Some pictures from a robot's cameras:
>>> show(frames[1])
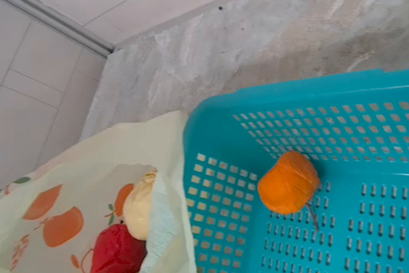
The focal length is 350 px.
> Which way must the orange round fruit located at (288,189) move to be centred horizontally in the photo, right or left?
left
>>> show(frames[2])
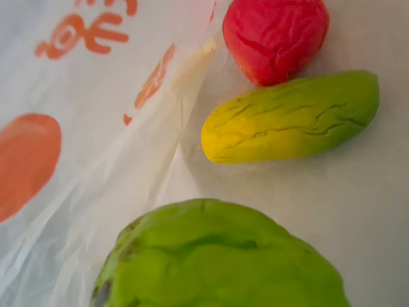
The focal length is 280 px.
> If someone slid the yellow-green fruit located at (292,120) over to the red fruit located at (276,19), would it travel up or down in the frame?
up
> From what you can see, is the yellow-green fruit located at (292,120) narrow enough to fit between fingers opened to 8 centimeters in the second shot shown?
yes
